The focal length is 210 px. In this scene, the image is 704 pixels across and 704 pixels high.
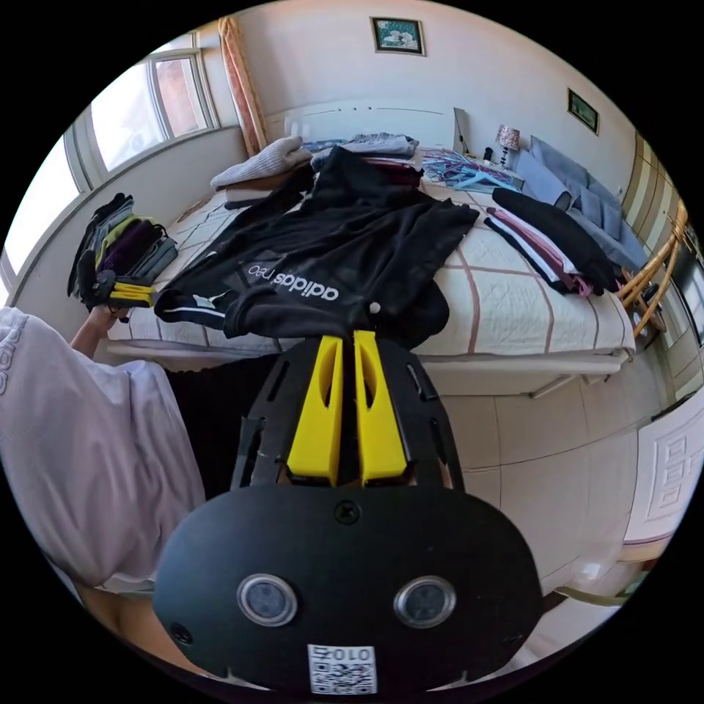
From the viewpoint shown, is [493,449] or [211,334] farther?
[493,449]

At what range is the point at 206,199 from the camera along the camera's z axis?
0.826 metres

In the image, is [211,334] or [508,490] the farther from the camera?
[508,490]

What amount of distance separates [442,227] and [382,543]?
1.620 ft

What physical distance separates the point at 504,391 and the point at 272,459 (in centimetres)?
91.2

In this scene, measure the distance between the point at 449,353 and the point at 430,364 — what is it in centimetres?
4.0

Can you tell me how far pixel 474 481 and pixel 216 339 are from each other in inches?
36.51

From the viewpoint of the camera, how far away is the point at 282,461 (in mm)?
61

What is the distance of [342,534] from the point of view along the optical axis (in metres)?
0.040

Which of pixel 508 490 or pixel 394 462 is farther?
pixel 508 490

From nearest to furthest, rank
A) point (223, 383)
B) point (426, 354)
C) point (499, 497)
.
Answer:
point (223, 383)
point (426, 354)
point (499, 497)

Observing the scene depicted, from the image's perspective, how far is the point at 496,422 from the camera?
70.2cm

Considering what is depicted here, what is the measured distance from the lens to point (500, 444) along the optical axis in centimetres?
65.9

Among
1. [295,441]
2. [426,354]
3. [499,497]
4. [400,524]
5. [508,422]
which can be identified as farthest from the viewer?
[508,422]

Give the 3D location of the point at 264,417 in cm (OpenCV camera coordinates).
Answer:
(-3.3, 2.2, 7.3)

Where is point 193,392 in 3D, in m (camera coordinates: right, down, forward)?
(-0.252, 0.054, 0.270)

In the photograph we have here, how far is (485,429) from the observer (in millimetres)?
696

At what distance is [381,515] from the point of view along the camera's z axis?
0.145ft

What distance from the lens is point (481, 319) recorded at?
30.0 cm

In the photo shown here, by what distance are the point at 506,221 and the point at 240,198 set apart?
85.5cm

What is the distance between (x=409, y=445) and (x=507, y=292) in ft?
1.250

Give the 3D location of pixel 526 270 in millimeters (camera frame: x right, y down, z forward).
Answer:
(373, -187, 318)

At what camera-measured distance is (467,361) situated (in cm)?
34.3
